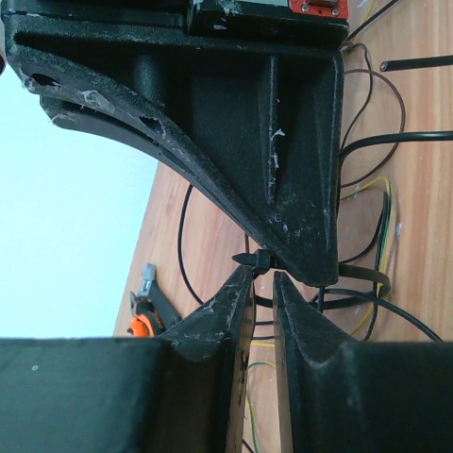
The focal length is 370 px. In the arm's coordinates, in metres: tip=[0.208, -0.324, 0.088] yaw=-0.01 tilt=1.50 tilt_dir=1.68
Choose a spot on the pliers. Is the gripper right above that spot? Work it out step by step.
Pliers: at (155, 313)
Going straight down, the gripper lands at: (378, 309)
Error right in the image: about -0.312 m
Error up in the image: about 0.082 m
Image right, in the arm's axes = (cos(yaw), sin(yaw)) = (cos(-0.01), sin(-0.01)) = (1.000, -0.010)
Image up, in the arm's axes = (-sin(yaw), cos(yaw)) = (0.010, 1.000)
Move = error right * image right + error up * image up = -0.312 * (1.000, -0.010) + 0.082 * (0.010, 1.000) = (-0.311, 0.085) m
Target = tip + move = (0.208, -0.324) + (-0.311, 0.085) = (-0.103, -0.239) m
Length of the move = sqrt((-0.311)^2 + 0.085^2) = 0.322 m
Lined up (within 0.02 m)? 0.322 >= 0.02, so no
